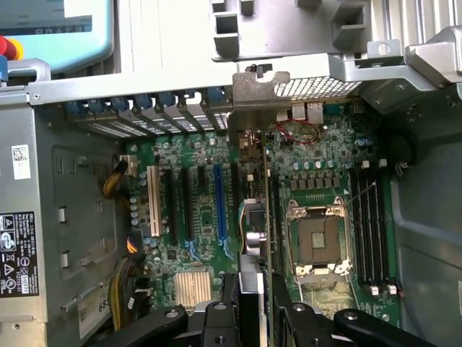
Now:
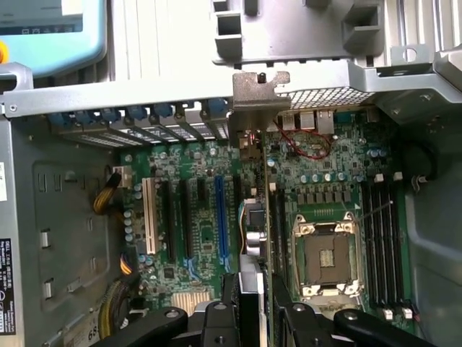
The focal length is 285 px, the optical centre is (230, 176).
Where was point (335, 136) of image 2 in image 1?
[325, 127]
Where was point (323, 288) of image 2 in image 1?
[314, 267]
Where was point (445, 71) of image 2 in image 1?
[414, 63]
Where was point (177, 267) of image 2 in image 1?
[179, 249]
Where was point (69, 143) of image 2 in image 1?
[82, 131]
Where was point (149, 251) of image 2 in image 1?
[153, 234]
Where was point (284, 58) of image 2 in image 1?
[278, 55]
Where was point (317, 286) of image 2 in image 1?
[310, 266]
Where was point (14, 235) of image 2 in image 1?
[37, 209]
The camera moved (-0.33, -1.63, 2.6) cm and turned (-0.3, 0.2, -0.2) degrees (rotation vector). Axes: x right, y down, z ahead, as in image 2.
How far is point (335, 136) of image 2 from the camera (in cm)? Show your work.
Match in image 1: (325, 127)
Lens distortion: small
Without the rotation = (325, 127) rotated by (0.3, -0.2, 0.2) degrees = (324, 126)
Parallax in x = 324 - 335 = -11 px
Pixels from centre = 324 - 230 = 94 px
Depth = (focal length * move right - pixels from centre * move ahead) / parallax = (285 * (-0.33) - 94 * 2.6) / (-11) = (-94.05 - 244.4) / (-11) = -338.45 / (-11) = 30.8 cm
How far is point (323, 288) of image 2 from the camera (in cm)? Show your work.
Match in image 1: (314, 267)
Lens distortion: small
Without the rotation = (314, 267) rotated by (0.3, -0.2, 0.2) degrees = (312, 266)
Parallax in y = 266 - 288 = -22 px
Pixels from centre = 266 - 176 = 90 px
Depth = (focal length * move down - pixels from centre * move ahead) / parallax = (285 * (-1.63) - 90 * 2.6) / (-22) = (-464.55 - 234) / (-22) = -698.55 / (-22) = 31.8 cm
